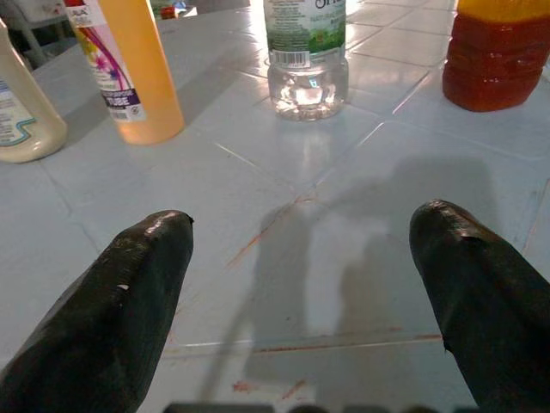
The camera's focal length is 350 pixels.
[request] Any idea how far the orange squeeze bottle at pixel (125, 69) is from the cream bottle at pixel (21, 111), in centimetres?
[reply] approx. 8.8 centimetres
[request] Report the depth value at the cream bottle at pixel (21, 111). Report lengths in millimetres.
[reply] approx. 253 millimetres
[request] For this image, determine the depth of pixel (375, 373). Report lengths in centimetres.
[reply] approx. 12.7 centimetres
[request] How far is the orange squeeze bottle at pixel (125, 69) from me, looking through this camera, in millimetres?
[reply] approx. 237 millimetres
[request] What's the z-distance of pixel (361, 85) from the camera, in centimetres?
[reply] approx. 32.6 centimetres
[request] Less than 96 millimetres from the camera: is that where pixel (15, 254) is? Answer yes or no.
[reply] no
